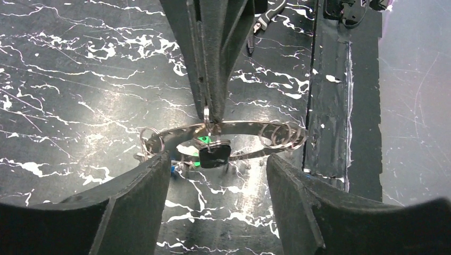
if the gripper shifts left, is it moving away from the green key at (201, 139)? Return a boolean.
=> False
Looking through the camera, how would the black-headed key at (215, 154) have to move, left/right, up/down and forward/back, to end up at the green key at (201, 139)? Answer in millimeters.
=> Left 9 millimeters; up 10 millimeters; back 8 millimeters.
